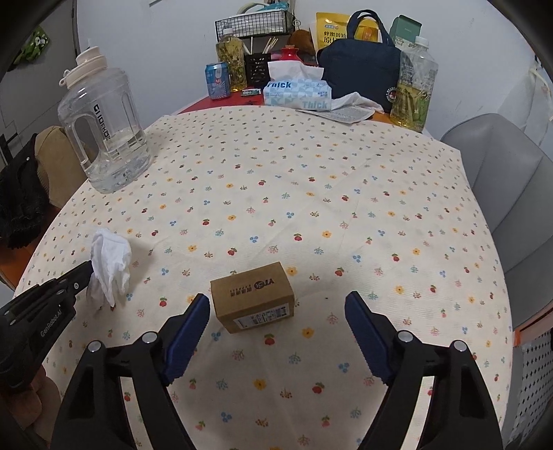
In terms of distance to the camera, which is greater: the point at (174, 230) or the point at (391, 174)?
The point at (391, 174)
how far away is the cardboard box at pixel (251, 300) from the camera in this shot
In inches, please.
About 4.5 inches
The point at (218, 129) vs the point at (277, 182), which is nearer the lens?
The point at (277, 182)
